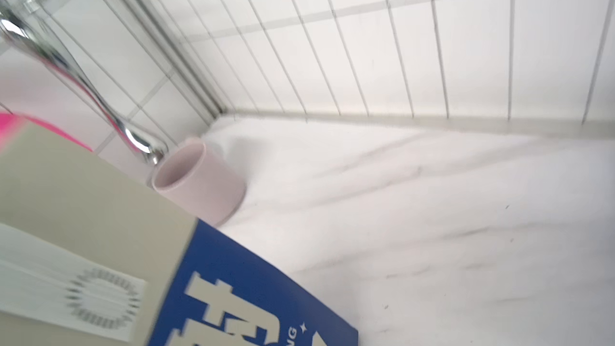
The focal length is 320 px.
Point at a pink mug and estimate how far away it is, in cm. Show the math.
Pixel: (193, 177)
Endpoints: (167, 156), (236, 207)
Size in the image = √((236 - 167)² + (207 - 156)²) = 86 px
Real size ≈ 12.2 cm
Distance from the camera = focal length × real size / size in the image = 320 × 12.2 / 86 = 45.4 cm
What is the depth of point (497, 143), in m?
0.369
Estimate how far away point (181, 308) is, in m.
0.153
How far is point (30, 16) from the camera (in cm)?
37.9
